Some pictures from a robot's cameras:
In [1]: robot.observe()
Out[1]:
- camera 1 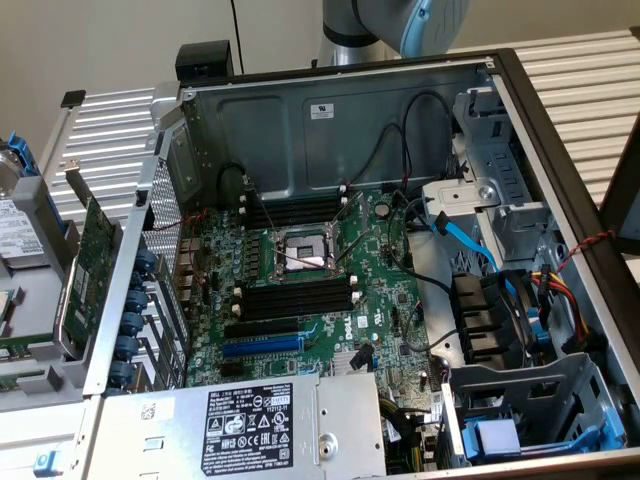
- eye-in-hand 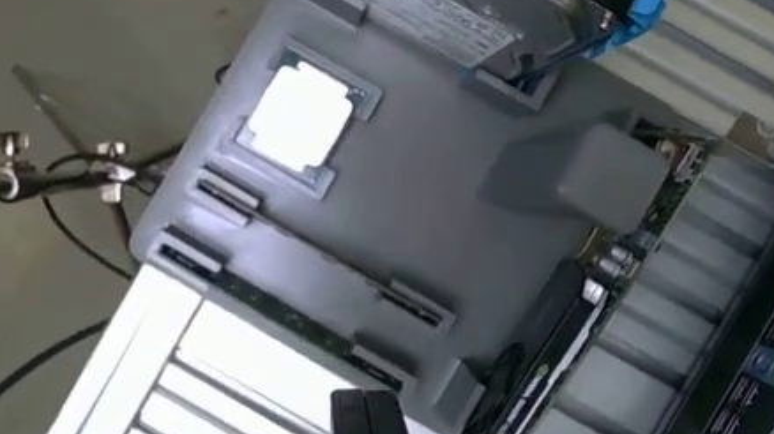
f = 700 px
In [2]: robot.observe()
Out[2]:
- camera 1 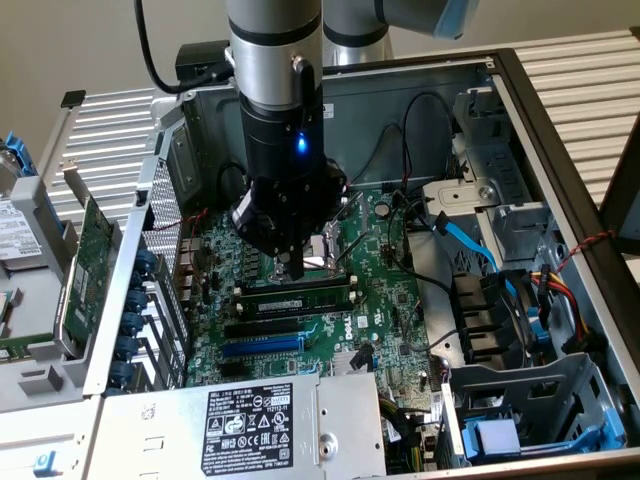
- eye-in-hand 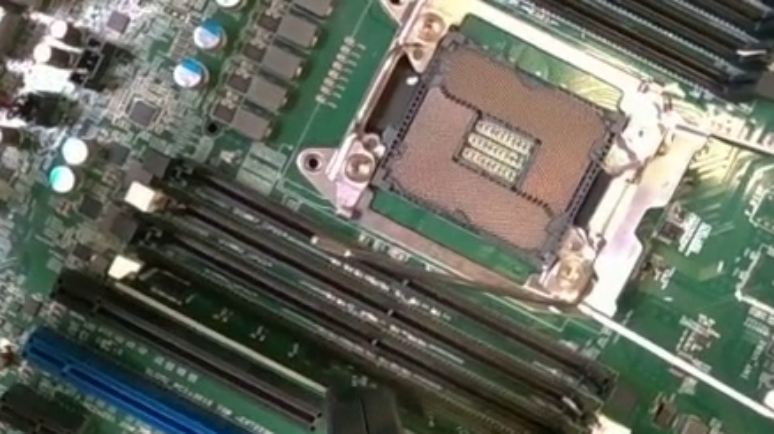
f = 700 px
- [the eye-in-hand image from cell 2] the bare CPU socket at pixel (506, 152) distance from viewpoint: 0.21 metres
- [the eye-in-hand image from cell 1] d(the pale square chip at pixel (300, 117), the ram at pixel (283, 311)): 0.10 metres
